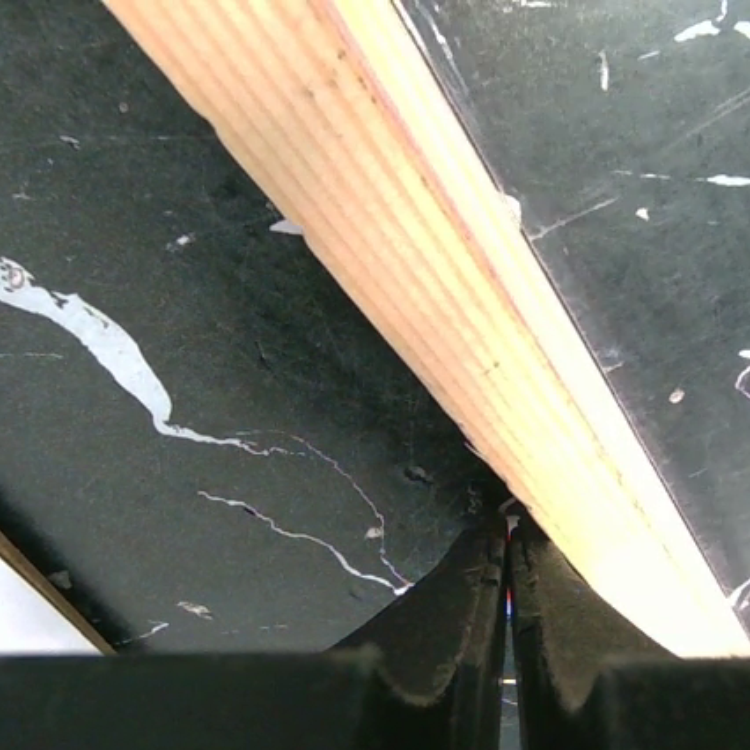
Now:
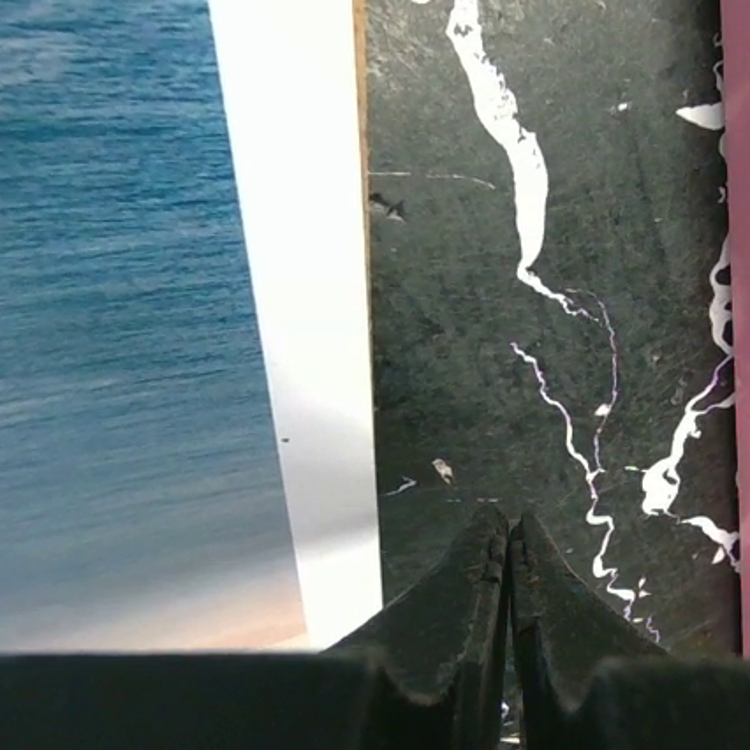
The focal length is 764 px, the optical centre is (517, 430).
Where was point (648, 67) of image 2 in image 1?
[192, 191]
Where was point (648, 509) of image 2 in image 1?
hidden
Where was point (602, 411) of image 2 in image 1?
[375, 533]
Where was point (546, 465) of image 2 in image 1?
[330, 590]
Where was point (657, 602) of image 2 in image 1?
hidden
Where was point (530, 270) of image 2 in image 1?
[172, 423]
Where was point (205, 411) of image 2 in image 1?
out of view
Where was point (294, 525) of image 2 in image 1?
hidden
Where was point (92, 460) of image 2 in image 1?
out of view
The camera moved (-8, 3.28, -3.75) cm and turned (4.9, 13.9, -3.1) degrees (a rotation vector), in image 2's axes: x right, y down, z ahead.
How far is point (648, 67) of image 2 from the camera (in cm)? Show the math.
In image 1: (192, 191)
Lens distortion: small
Corrected for the turn = (192, 191) rotated by (-4.9, -13.9, 3.1) degrees = (-30, 208)
Parallax in x = -30 − 648 = -678 px
Pixels from centre = -30 − 517 = -547 px
Depth = (focal length × move right − pixels from centre × move ahead) / parallax = (764 × (-8) − (-547) × (-3.75)) / (-678) = (-6112 − 2051.25) / (-678) = -8163.25 / (-678) = 12.0 cm
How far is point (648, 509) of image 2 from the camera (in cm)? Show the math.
In image 1: hidden, so can't triangulate
Depth ≈ 19.9 cm
